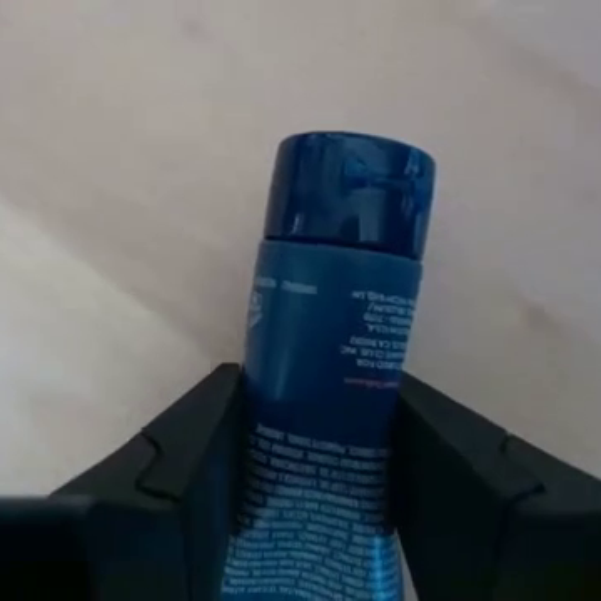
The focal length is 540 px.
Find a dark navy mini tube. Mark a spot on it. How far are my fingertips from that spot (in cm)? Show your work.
Where the fingertips would meet: at (313, 389), depth ~ 10.9 cm
Dark navy mini tube: at (336, 282), depth ~ 8.5 cm
Ahead = object depth - fingertip depth = 8.5 - 10.9 = -2.4 cm
Right of the fingertips ~ 0.1 cm
Down from the fingertips ~ -2.1 cm
Total distance = sqrt(ahead**2 + right**2 + down**2) = sqrt((-2.4)**2 + 0.1**2 + (-2.1)**2) = 3.2 cm
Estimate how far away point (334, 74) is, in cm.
11.7
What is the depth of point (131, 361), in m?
0.114
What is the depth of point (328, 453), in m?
0.087
